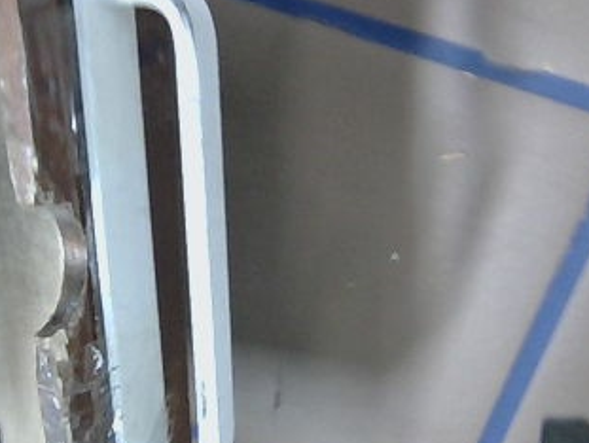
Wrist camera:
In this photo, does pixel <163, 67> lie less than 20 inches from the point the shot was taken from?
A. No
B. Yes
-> B
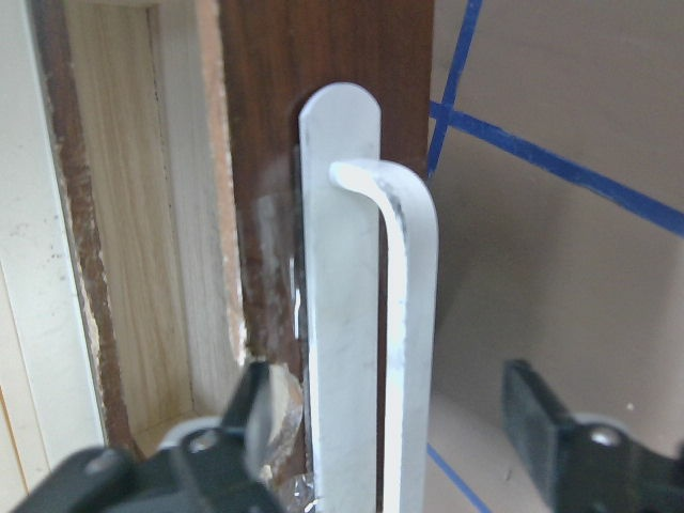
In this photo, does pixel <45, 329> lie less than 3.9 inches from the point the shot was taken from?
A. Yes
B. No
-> B
